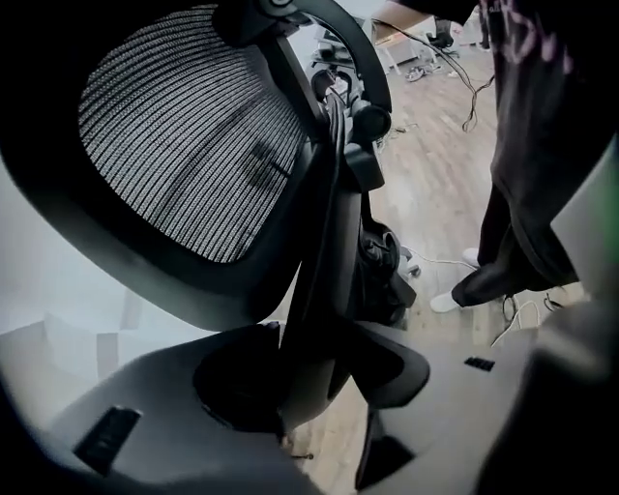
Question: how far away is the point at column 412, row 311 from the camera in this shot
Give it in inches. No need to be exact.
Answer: About 31 in

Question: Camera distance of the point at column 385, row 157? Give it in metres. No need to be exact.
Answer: About 1.35 m

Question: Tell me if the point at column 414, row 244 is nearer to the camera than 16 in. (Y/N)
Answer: N

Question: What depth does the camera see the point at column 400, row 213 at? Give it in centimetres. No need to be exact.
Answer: About 107 cm

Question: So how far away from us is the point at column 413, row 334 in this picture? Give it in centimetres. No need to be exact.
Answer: About 73 cm

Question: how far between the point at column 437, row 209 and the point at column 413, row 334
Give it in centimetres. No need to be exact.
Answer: About 90 cm

